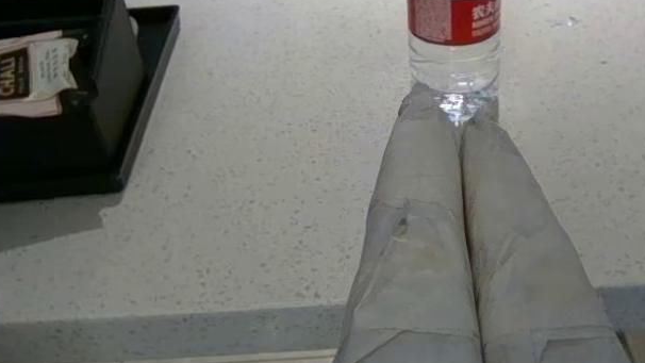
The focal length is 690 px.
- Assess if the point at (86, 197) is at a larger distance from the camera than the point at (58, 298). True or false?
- true
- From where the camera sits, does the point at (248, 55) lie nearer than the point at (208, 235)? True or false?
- false
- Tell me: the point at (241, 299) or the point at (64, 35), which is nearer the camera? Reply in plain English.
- Looks like the point at (241, 299).
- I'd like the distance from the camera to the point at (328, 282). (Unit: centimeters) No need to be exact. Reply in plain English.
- 38 centimeters from the camera.
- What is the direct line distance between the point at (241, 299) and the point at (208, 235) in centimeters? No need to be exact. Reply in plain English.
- I'd say 6 centimeters.
